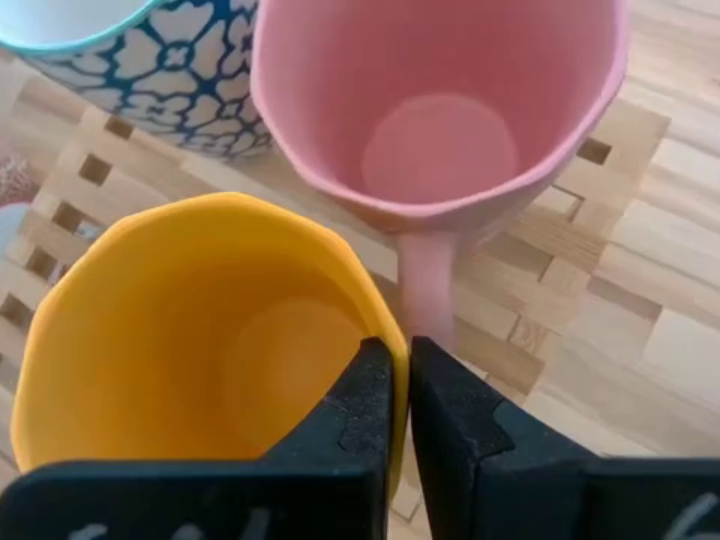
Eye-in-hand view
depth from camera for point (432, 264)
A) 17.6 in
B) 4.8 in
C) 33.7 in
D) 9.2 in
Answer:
B
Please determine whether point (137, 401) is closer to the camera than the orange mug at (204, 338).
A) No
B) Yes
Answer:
B
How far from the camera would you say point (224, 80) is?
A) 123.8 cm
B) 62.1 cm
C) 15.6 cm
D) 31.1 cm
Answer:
C
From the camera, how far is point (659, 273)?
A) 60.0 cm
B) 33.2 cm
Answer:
B
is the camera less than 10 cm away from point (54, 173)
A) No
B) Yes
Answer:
A
